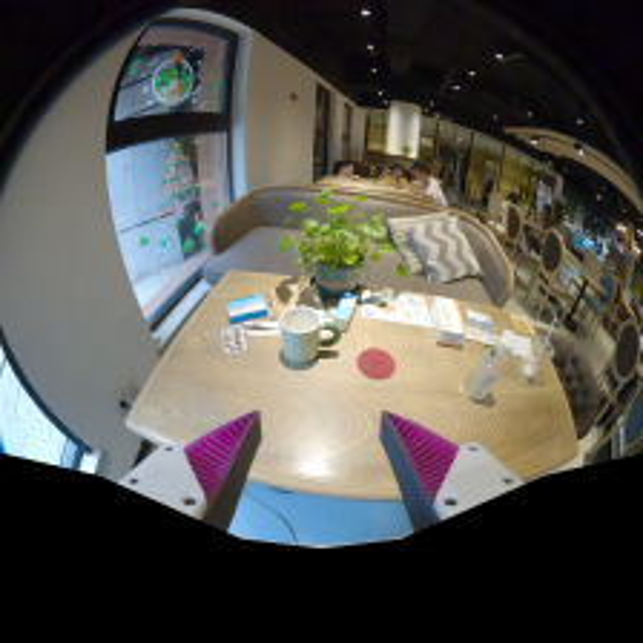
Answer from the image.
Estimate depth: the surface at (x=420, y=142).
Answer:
It's about 4420 millimetres away.
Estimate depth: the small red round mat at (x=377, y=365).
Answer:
It's about 550 millimetres away.
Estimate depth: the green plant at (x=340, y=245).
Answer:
It's about 618 millimetres away.
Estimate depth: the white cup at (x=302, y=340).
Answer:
It's about 500 millimetres away.
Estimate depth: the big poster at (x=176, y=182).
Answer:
It's about 1093 millimetres away.
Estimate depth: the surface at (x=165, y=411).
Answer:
It's about 417 millimetres away.
